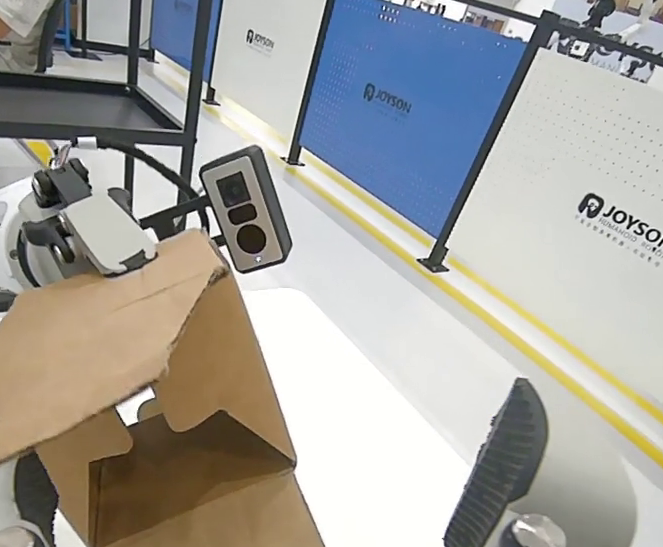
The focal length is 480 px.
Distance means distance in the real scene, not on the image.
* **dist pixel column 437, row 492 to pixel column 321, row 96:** 93 inches
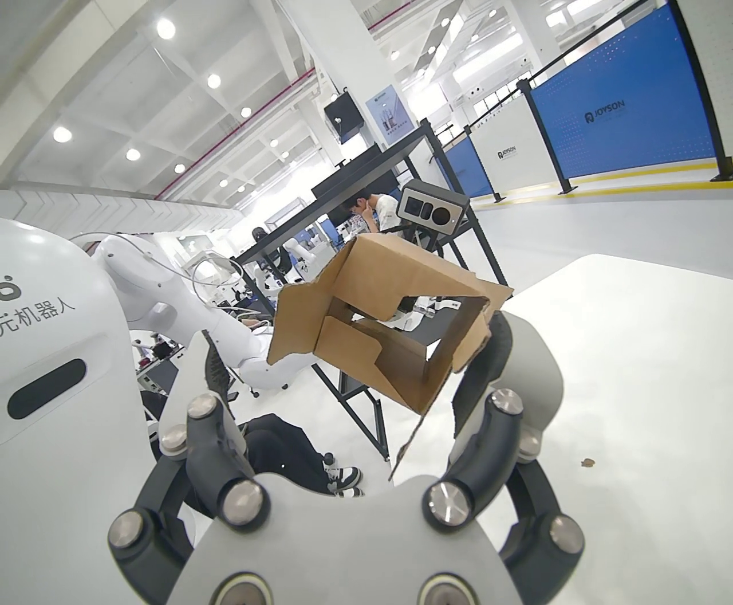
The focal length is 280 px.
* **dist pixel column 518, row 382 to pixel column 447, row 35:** 288 inches
